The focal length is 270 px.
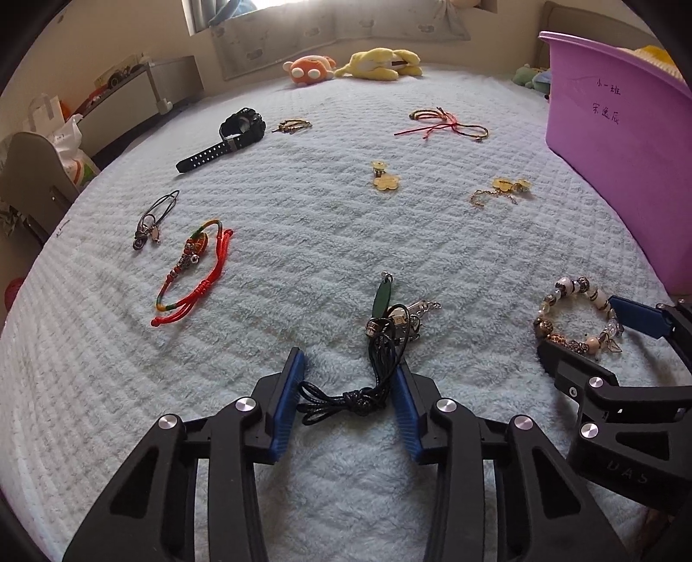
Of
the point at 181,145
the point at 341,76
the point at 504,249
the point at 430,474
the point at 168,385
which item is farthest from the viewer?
the point at 341,76

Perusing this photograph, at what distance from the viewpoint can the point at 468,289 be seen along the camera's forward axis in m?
0.13

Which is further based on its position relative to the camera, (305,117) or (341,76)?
(341,76)

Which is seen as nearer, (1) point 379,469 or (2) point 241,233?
(1) point 379,469

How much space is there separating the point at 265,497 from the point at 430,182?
22.9cm

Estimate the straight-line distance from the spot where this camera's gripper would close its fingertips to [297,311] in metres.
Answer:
0.03

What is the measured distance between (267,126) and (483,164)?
32.5 cm

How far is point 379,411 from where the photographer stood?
0.325 feet

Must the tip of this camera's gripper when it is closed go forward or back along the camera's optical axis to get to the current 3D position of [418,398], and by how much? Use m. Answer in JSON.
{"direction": "back", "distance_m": 0.048}

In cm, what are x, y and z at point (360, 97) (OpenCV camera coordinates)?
(2.7, -37.6, 42.0)

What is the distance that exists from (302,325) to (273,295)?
2.6 cm

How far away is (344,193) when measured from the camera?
193 mm

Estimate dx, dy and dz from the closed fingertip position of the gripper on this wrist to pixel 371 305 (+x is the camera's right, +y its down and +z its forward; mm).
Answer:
(13, -27, 1)

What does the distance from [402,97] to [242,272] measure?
0.47 m

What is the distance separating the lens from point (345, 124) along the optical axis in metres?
0.31

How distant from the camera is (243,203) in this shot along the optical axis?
0.670 ft

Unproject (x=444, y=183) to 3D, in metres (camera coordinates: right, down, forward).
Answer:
(0.079, -0.086, 0.192)

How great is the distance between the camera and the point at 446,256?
146mm

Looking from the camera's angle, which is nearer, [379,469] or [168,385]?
[379,469]

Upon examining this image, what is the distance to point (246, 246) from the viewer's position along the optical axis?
168mm

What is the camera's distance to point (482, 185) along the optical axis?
7.58 inches

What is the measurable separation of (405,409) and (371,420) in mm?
20

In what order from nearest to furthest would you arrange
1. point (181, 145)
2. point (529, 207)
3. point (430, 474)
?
point (430, 474) → point (529, 207) → point (181, 145)

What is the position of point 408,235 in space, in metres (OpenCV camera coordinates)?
(0.038, -0.033, 0.160)

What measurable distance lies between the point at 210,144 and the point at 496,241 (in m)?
0.42

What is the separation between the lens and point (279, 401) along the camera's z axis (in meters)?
0.08

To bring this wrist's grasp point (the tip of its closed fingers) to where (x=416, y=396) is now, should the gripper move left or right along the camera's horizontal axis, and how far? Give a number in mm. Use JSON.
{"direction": "right", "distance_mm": 24}
